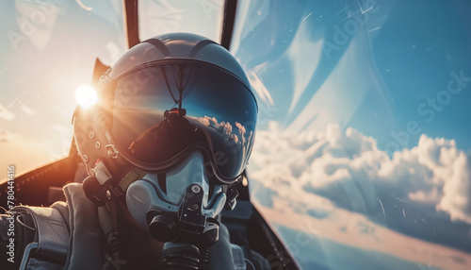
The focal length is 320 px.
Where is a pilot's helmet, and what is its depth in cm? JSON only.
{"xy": [168, 116], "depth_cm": 46.3}
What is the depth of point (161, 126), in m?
0.461
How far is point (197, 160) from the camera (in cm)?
46.7
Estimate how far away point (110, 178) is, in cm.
45.9
